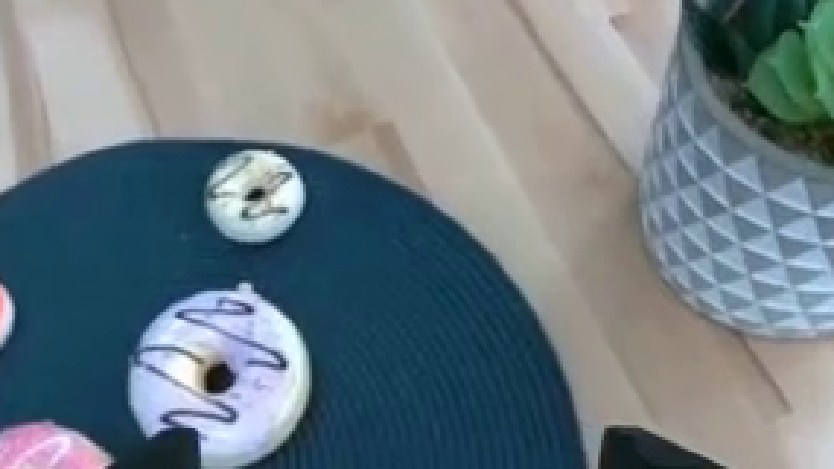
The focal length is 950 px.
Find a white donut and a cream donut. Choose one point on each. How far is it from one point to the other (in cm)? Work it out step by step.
White donut: pixel (255, 187), depth ≈ 47.7 cm
Cream donut: pixel (223, 356), depth ≈ 43.5 cm
Offset in the image plane ≈ 8.4 cm
Depth offset = 47.7 - 43.5 = 4.2 cm
Total distance = √(offset in the image plane² + depth offset²) = √(8.4² + 4.2²) = 9.4 cm
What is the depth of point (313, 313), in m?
0.456
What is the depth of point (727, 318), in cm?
41.9
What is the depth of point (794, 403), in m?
0.409
